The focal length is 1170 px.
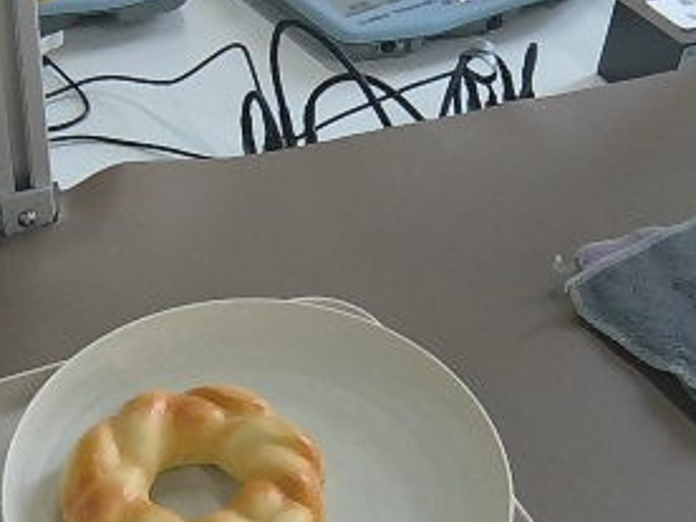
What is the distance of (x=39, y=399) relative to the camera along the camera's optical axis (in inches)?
18.60

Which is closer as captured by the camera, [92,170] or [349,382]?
[349,382]

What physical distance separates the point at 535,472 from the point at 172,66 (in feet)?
1.780

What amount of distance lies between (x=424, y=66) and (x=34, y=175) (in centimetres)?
45.5

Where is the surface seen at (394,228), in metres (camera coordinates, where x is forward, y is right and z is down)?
(0.630, 0.025, -0.018)

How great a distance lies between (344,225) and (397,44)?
376mm

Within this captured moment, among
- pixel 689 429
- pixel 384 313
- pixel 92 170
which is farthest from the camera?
pixel 92 170

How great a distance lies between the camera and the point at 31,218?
592 millimetres

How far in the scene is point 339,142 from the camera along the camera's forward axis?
0.689 metres

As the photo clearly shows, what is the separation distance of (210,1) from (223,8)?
1.5 cm

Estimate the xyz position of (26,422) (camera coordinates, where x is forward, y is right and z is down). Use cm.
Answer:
(46.4, -12.8, 6.4)

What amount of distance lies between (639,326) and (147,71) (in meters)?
0.496

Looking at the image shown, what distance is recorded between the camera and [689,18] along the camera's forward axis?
36.58 inches

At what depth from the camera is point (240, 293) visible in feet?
1.895

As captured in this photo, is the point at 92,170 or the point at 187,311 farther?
the point at 92,170

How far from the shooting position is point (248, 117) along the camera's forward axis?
77.8 centimetres

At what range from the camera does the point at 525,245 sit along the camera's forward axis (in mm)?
628

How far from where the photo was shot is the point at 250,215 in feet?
2.055

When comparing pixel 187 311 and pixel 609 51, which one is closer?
pixel 187 311

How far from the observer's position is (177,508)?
0.465 metres

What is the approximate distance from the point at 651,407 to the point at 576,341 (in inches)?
2.00

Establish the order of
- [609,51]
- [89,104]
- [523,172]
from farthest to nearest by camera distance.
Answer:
1. [609,51]
2. [89,104]
3. [523,172]

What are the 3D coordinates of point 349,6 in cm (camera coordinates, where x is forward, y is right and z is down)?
(97.7, 0.1, -21.0)
